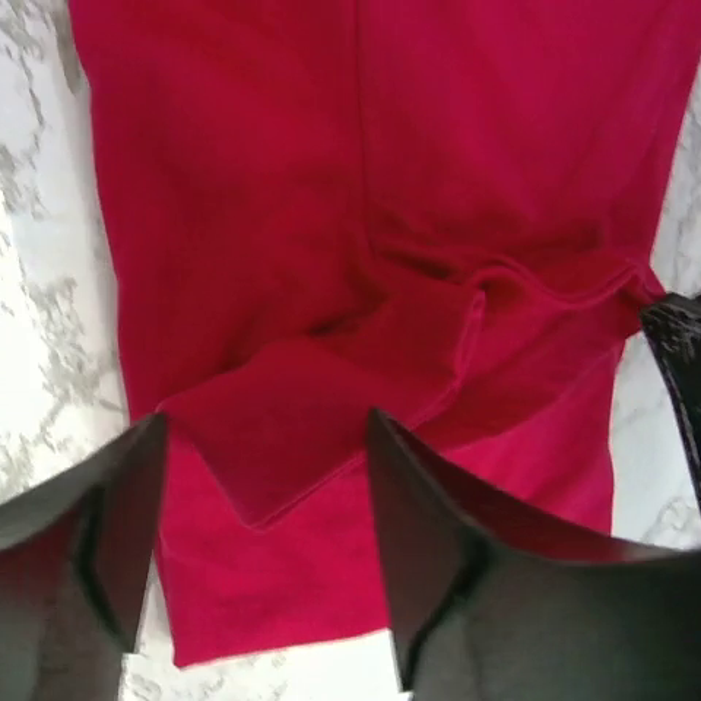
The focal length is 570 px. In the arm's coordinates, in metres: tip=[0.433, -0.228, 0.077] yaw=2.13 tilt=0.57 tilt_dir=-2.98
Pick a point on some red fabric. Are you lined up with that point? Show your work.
Red fabric: at (374, 203)
Going straight down, the gripper lands at: (256, 407)
Offset right in the image ≈ 0.049 m
Offset up in the image ≈ 0.050 m
Image right, in the arm's axes = (cos(yaw), sin(yaw)) = (cos(2.13), sin(2.13)) = (-0.531, 0.848)
Image up, in the arm's axes = (-sin(yaw), cos(yaw)) = (-0.848, -0.531)
Move = offset right × image right + offset up × image up = 0.049 × (-0.531, 0.848) + 0.050 × (-0.848, -0.531) = (-0.068, 0.015) m
Goal = tip + move = (0.433, -0.228) + (-0.068, 0.015) = (0.365, -0.213) m
Length of the move = √((-0.068)² + 0.015²) = 0.070 m
Lined up (within 0.02 m)? 0.070 ≥ 0.02, so no
